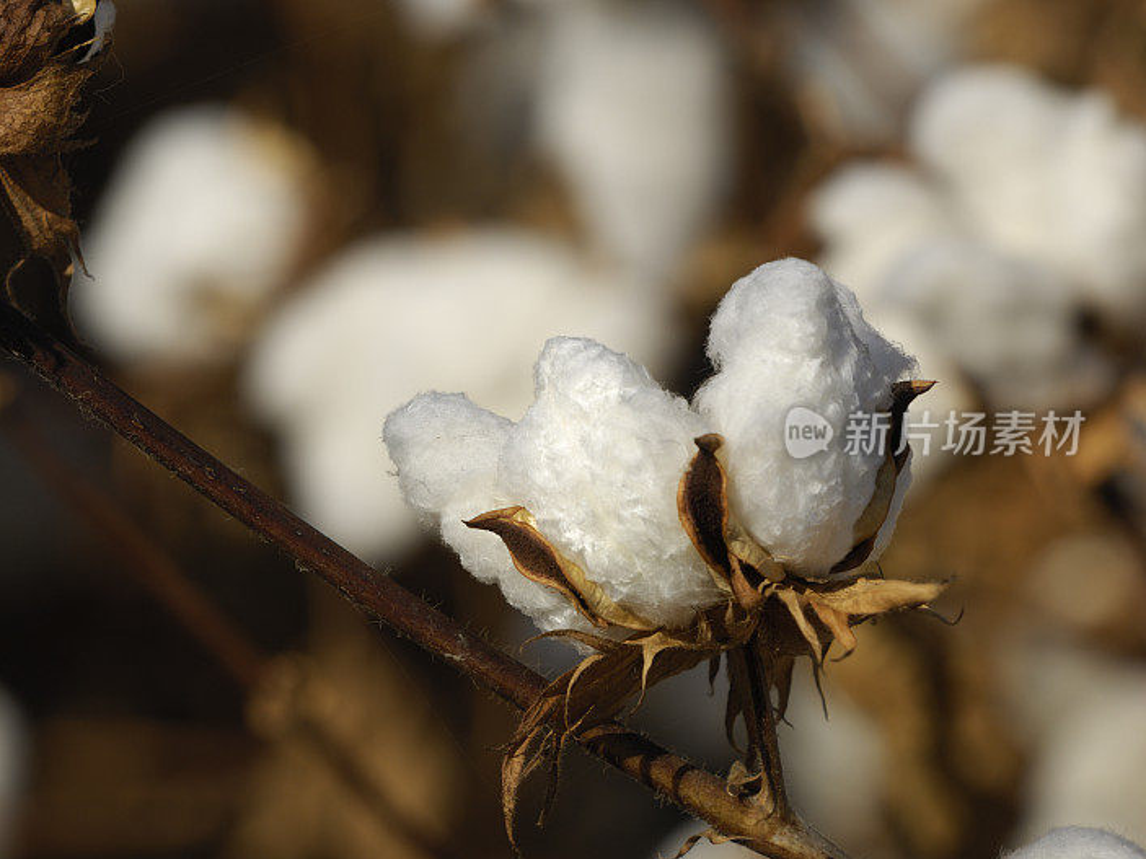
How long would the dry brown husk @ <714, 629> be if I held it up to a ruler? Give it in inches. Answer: approx. 2.9 in
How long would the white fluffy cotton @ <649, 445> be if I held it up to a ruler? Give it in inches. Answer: approx. 2.9 in
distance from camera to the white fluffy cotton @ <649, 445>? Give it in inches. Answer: approx. 11.0 in
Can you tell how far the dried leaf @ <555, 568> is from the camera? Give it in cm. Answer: approx. 29.0 cm
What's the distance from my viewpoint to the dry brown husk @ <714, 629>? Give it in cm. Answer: approx. 29.2 cm
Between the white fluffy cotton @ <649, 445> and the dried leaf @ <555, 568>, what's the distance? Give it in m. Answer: approx. 0.025 m
